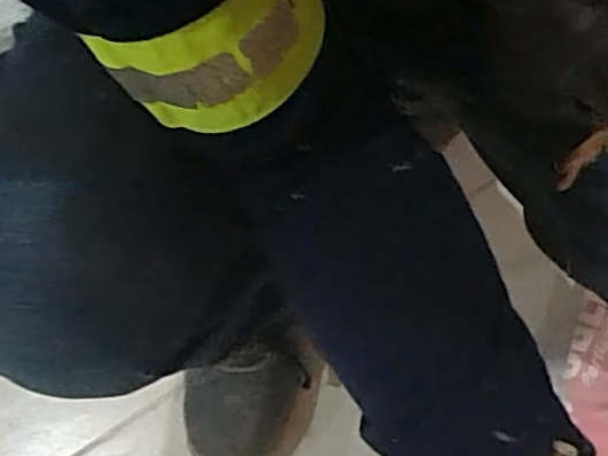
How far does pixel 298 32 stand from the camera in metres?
0.271

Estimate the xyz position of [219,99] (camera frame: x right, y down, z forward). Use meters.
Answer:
(-0.030, -0.049, 0.271)

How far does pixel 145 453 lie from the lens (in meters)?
0.760

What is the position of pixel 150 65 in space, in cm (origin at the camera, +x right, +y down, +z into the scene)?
(-5.3, -5.9, 26.2)

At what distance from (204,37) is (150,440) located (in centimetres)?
59.3

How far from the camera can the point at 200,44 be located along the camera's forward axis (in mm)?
250

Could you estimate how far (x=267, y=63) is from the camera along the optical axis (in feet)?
0.870

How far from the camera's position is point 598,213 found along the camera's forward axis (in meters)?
0.494

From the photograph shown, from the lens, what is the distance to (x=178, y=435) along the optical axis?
2.486ft

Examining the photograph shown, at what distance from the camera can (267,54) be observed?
0.263m

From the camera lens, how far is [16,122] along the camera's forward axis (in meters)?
0.334

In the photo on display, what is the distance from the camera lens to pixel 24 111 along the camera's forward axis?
333 mm

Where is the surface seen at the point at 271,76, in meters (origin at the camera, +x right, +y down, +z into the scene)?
(-0.011, -0.058, 0.269)
